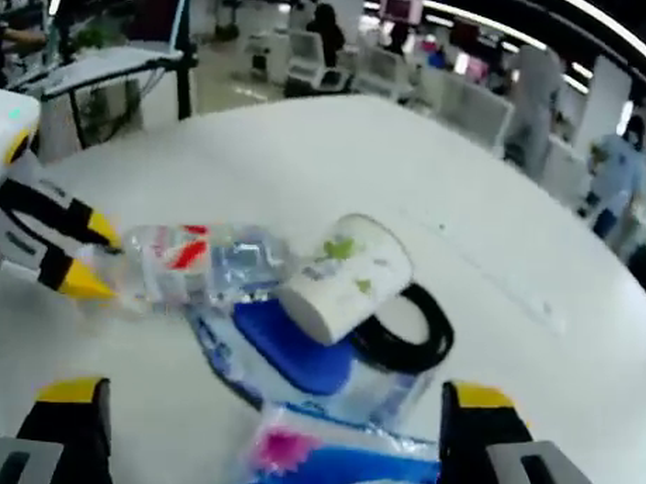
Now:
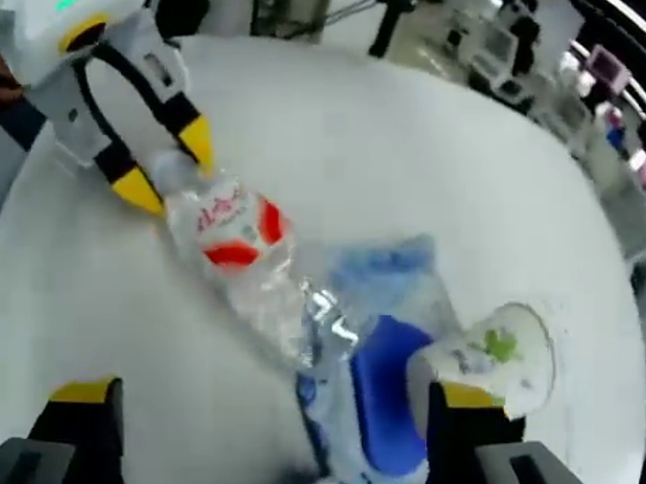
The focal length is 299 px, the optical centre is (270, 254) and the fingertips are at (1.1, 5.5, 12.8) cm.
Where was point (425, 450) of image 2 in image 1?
[347, 358]
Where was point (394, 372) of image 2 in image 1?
[276, 312]
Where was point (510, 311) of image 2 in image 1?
[343, 223]
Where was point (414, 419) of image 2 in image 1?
[314, 337]
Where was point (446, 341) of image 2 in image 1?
[293, 268]
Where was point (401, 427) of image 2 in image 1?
[309, 349]
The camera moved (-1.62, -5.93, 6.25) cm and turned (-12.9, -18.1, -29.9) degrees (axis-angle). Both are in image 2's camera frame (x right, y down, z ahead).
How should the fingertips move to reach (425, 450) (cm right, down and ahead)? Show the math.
Match in image 1: (347, 358)
Lens distortion: too large to triangulate
Depth ~ 14.5 cm
Right of the camera ~ 10.2 cm
Down from the camera ~ 13.0 cm
Offset = (right, down, depth) - fingertips = (10.2, 13.0, 14.5) - (1.1, 5.5, 12.8) = (9.1, 7.5, 1.7) cm
If I closed now, would that point be between the fingertips? no
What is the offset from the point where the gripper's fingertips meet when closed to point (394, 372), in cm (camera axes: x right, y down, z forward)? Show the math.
Match in image 1: (276, 312)
Lens distortion: too large to triangulate
Depth ~ 16.9 cm
Right of the camera ~ 8.0 cm
Down from the camera ~ 7.6 cm
Offset = (right, down, depth) - fingertips = (8.0, 7.6, 16.9) - (1.1, 5.5, 12.8) = (6.9, 2.1, 4.1) cm
If I closed now, would that point be between the fingertips? no
